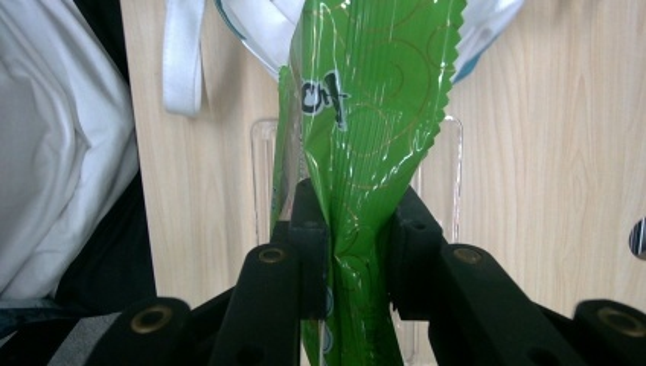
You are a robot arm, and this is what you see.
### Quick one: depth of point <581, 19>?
It's 31.4 centimeters away.

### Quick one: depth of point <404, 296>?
It's 8.0 centimeters away.

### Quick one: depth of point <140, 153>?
It's 30.8 centimeters away.

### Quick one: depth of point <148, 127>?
It's 30.6 centimeters away.

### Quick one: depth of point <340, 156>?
It's 7.9 centimeters away.

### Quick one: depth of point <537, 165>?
It's 33.1 centimeters away.

